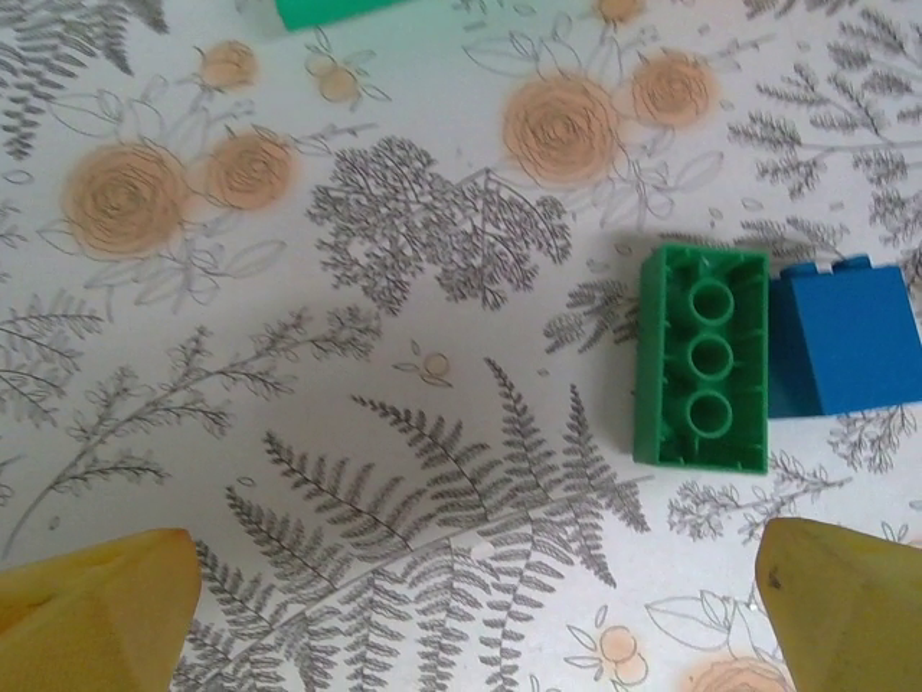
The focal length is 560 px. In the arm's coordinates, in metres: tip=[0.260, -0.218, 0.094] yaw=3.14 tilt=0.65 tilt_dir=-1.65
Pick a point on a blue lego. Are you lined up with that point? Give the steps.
Blue lego: at (843, 339)
Where the gripper would land, going straight down: (461, 511)
Error right in the picture ≈ 0.104 m
Error up in the picture ≈ 0.045 m
Picture right, in the arm's axes = (cos(yaw), sin(yaw)) = (cos(3.14), sin(3.14)) = (-1.000, 0.002)
Picture up, in the arm's axes = (-sin(yaw), cos(yaw)) = (-0.002, -1.000)
Move = error right × picture right + error up × picture up = 0.104 × (-1.000, 0.002) + 0.045 × (-0.002, -1.000) = (-0.104, -0.045) m
New position = tip + move = (0.260, -0.218) + (-0.104, -0.045) = (0.156, -0.263) m
Length of the move = √((-0.104)² + (-0.045)²) = 0.113 m
Lined up (within 0.02 m)? 0.113 ≥ 0.02, so no
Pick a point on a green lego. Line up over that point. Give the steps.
Green lego: at (702, 358)
Where the gripper would land, going straight down: (461, 511)
Error right in the picture ≈ 0.073 m
Error up in the picture ≈ 0.044 m
Picture right, in the arm's axes = (cos(yaw), sin(yaw)) = (cos(3.14), sin(3.14)) = (-1.000, 0.002)
Picture up, in the arm's axes = (-sin(yaw), cos(yaw)) = (-0.002, -1.000)
Move = error right × picture right + error up × picture up = 0.073 × (-1.000, 0.002) + 0.044 × (-0.002, -1.000) = (-0.073, -0.044) m
New position = tip + move = (0.260, -0.218) + (-0.073, -0.044) = (0.187, -0.262) m
Length of the move = √((-0.073)² + (-0.044)²) = 0.085 m
Lined up to begin with (within 0.02 m)? 0.085 ≥ 0.02, so no
